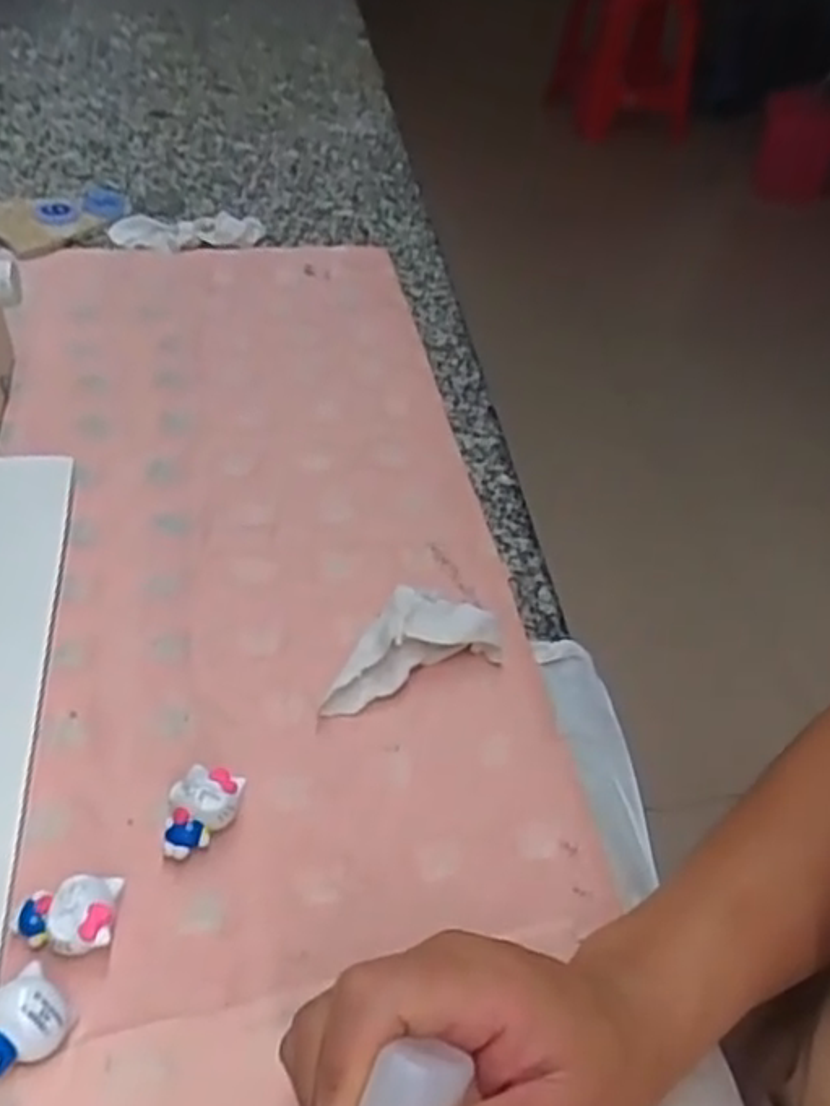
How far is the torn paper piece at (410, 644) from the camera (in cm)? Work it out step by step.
Edge pixels: (320, 706), (501, 642)
Physical span ~ 9.0 cm
Span in the image = sqrt((501 - 320)**2 + (706 - 642)**2) = 192 px
Focal length ~ 950 px
Depth = focal length * physical span / span in the image = 950 * 9.0 / 192 = 44.5 cm
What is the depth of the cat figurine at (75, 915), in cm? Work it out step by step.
Edge pixels: (14, 914), (116, 914)
Physical span ~ 3.6 cm
Span in the image = 116 - 14 = 102 px
Depth = focal length * physical span / span in the image = 950 * 3.6 / 102 = 33.5 cm
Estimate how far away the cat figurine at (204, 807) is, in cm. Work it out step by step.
Edge pixels: (196, 764), (196, 851)
Physical span ~ 3.4 cm
Span in the image = 851 - 764 = 87 px
Depth = focal length * physical span / span in the image = 950 * 3.4 / 87 = 37.1 cm
